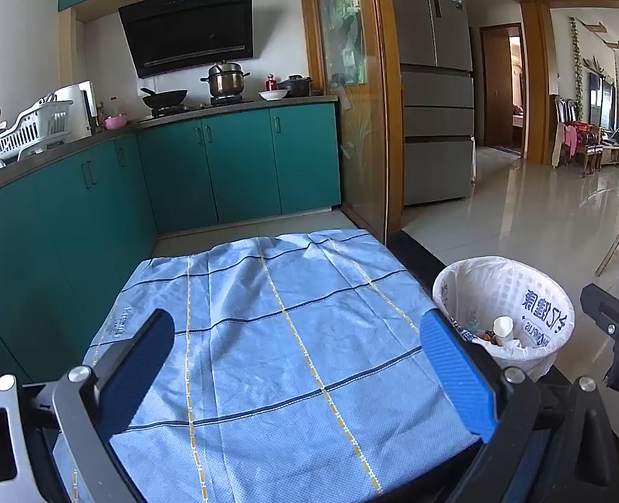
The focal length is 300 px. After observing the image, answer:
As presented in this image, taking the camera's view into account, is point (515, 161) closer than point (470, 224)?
No

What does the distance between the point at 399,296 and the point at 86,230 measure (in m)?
1.048

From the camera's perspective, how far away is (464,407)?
78mm

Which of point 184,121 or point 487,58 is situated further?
point 487,58

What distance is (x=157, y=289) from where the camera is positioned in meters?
0.520

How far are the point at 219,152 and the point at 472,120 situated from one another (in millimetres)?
1801

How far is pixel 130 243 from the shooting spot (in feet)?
4.321

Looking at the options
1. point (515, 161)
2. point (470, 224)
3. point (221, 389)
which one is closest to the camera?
point (221, 389)

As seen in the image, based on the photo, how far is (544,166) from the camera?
302.2 cm

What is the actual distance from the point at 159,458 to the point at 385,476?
22.8 cm

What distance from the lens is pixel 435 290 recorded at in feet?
1.602

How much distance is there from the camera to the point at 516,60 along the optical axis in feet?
11.090

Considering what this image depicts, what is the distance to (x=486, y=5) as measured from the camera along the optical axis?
2.791 metres

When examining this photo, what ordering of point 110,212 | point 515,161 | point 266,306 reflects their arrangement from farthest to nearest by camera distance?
point 515,161 > point 110,212 > point 266,306

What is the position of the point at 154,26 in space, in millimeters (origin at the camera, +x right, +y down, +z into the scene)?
(-1023, -1471, 1379)

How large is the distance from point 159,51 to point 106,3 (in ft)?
2.095

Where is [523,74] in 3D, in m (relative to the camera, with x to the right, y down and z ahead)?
(3.114, -2.405, 2.922)

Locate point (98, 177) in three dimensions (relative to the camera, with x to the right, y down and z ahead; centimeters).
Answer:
(-88.1, -29.6, 101.3)

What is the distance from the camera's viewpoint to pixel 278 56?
1952 mm

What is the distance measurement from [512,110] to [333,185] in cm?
437.0

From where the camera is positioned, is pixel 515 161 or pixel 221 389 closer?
pixel 221 389

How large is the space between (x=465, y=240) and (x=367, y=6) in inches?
53.90

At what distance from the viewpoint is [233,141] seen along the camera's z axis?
5.565ft
